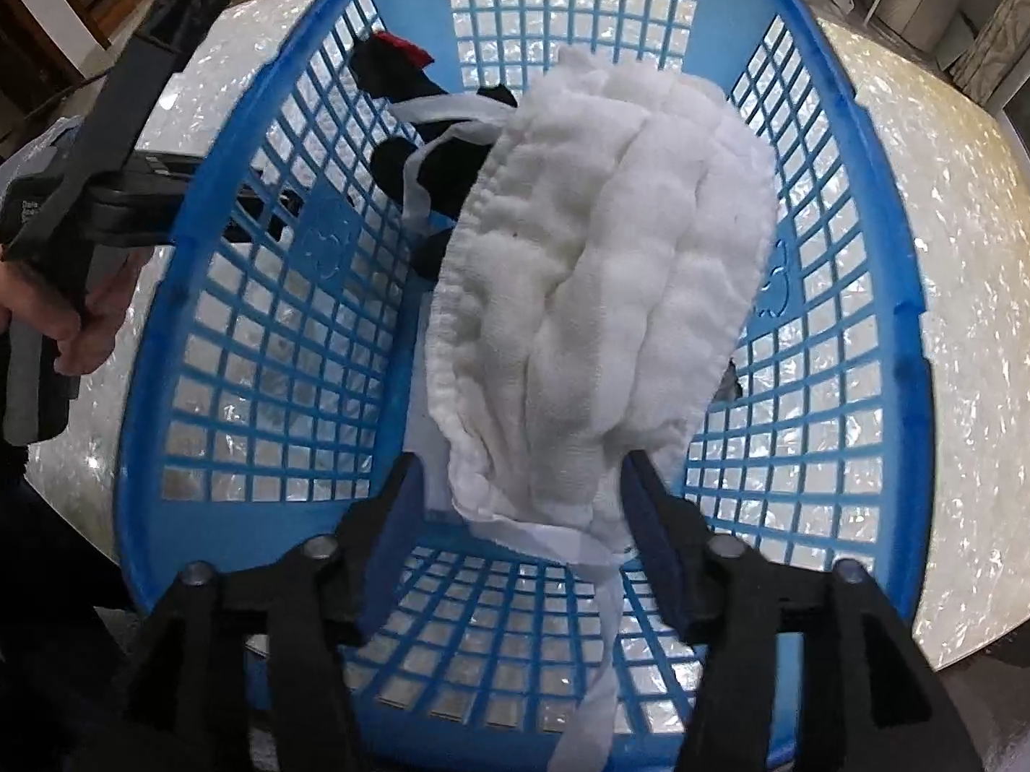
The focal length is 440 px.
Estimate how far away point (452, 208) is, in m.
0.164
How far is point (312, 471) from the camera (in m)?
0.144
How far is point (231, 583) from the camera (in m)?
0.062
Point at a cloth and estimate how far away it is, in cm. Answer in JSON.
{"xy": [593, 303], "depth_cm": 11.3}
